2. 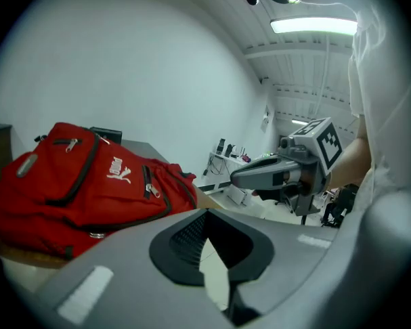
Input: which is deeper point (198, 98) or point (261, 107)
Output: point (261, 107)
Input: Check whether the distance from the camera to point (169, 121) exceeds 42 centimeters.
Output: yes
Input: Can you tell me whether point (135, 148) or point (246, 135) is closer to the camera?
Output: point (135, 148)
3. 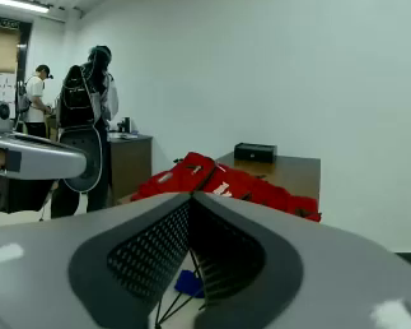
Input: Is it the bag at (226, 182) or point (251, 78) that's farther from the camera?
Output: point (251, 78)
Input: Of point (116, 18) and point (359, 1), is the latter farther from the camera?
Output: no
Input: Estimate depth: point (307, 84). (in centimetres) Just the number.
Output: 104.3
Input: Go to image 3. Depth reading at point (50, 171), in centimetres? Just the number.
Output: 15.1
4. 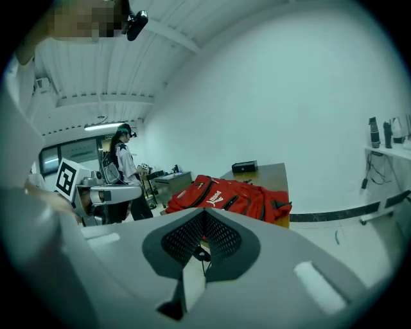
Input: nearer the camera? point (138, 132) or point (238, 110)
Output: point (238, 110)
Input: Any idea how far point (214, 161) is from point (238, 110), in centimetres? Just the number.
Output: 71.6
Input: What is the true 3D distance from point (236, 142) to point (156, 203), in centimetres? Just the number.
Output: 242.4
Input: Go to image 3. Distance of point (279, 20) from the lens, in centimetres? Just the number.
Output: 99.4
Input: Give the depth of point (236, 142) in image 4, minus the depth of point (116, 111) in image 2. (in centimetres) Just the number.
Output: 48.1
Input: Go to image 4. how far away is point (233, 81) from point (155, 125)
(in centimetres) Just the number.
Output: 227.8
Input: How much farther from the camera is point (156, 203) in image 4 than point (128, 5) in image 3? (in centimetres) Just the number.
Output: 55.1
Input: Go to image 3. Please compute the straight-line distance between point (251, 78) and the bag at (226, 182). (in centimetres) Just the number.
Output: 91.1
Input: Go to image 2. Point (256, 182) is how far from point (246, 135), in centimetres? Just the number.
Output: 225.1
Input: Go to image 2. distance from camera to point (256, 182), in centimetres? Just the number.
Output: 14.5
